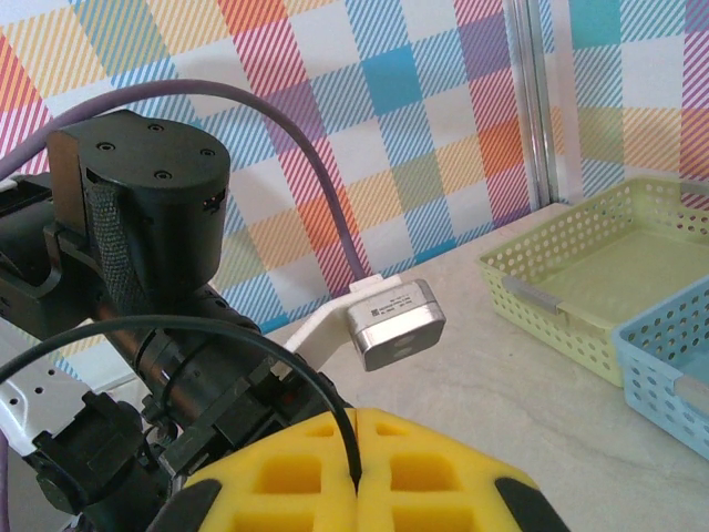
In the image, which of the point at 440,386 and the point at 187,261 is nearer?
the point at 187,261

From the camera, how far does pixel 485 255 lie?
0.55 metres

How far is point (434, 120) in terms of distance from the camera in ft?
2.44

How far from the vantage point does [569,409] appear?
0.41 meters

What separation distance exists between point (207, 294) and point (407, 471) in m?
0.17

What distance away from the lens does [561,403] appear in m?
0.42

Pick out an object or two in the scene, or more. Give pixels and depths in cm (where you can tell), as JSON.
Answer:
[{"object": "green basket", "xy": [587, 278], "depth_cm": 57.0}, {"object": "blue basket", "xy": [670, 345], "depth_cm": 39.5}, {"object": "black cable", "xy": [167, 324]}]

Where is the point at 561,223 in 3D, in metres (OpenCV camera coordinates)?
(0.284, -0.059, 0.581)

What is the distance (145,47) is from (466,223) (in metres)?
0.60

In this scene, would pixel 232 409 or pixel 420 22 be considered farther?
pixel 420 22

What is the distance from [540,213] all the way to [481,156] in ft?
0.49

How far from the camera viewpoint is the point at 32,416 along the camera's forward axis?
364mm

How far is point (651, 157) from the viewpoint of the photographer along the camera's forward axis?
62.0cm

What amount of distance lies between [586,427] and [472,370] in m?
0.13

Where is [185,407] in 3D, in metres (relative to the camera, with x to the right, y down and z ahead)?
(-0.071, 0.060, 0.187)

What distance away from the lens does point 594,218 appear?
59.9cm

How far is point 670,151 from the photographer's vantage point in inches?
23.23

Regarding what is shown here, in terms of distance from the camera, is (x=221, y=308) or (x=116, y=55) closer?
(x=221, y=308)
